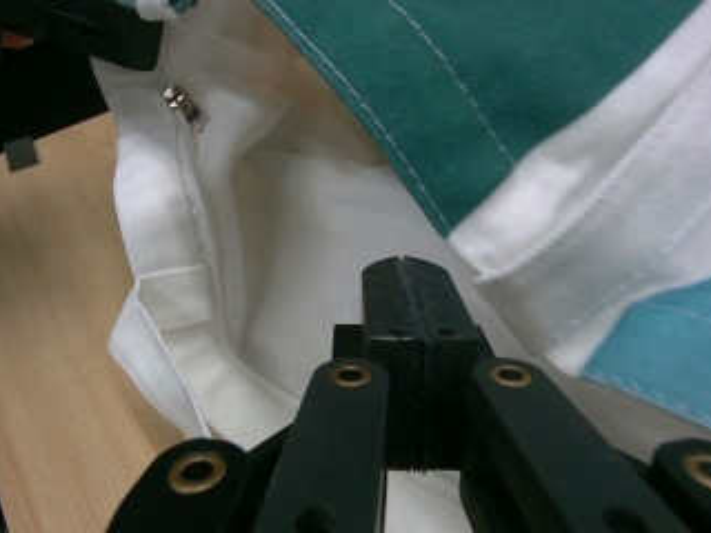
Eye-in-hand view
Q1. Range to the spot at <418, 434> (cm)?
A1. 7.9

Q2. what depth is the spot at <434, 114> at
Report lengths in cm.
A2. 10.5

Q3. What depth would a depth sensor at the camera report for the spot at <334, 285> (cm)?
A3. 22.9

Q4. From where this photo was taken, how far away is the spot at <149, 294> (cm)?
A4. 18.7

